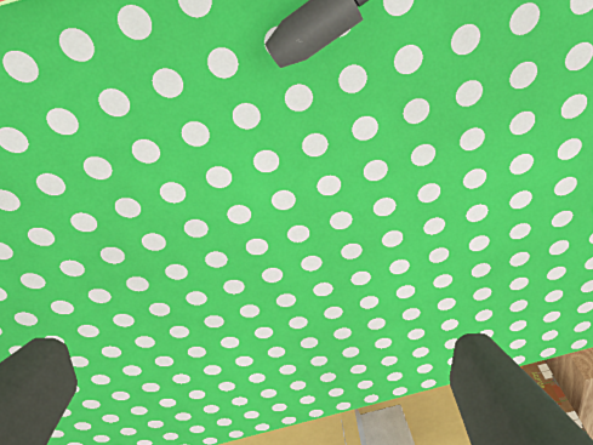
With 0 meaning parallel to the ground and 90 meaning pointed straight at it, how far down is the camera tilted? 51°
